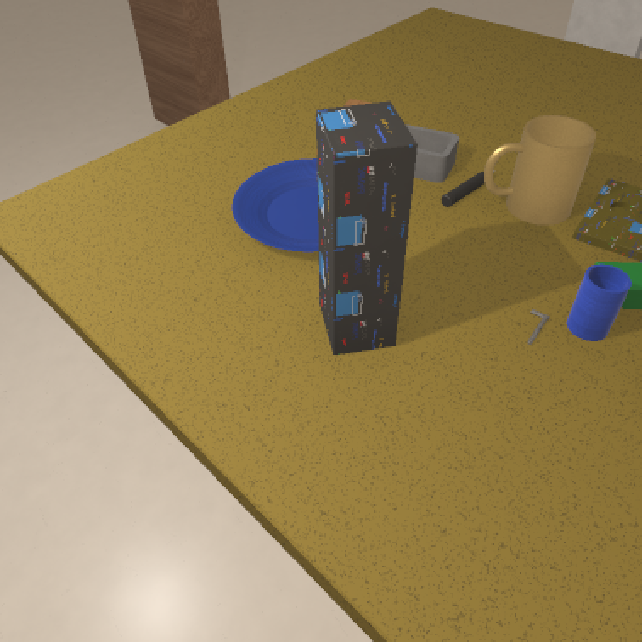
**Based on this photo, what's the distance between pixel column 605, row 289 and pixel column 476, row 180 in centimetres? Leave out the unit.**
26

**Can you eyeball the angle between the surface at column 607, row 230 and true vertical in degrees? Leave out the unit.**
89

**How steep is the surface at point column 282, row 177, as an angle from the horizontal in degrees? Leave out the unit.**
24

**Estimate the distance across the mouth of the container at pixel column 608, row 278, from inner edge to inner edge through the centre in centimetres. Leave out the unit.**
3

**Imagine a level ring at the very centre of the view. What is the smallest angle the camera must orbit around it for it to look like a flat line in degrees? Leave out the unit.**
47

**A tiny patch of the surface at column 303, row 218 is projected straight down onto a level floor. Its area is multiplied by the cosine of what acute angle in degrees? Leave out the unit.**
0

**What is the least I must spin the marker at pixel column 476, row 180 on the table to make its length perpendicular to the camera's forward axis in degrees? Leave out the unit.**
43

